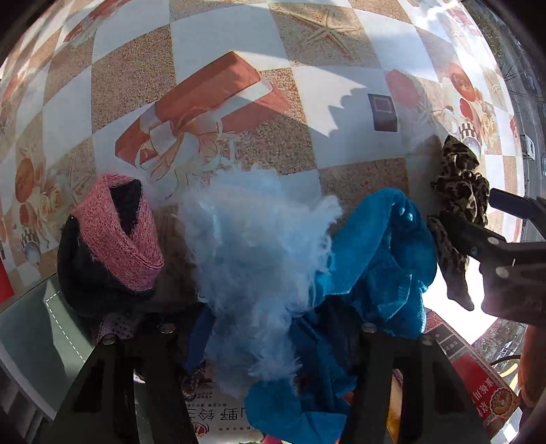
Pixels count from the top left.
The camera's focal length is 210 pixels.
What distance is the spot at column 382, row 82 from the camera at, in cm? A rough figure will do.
Looks like 11 cm.
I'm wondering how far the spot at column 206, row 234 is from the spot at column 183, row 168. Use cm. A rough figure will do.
Straight line: 5 cm.
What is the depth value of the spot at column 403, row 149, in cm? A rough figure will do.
It's roughly 12 cm from the lens.
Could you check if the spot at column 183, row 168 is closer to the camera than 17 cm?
Yes.
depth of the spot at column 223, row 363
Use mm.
97 mm, roughly.
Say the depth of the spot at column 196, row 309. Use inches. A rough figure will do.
4 in.
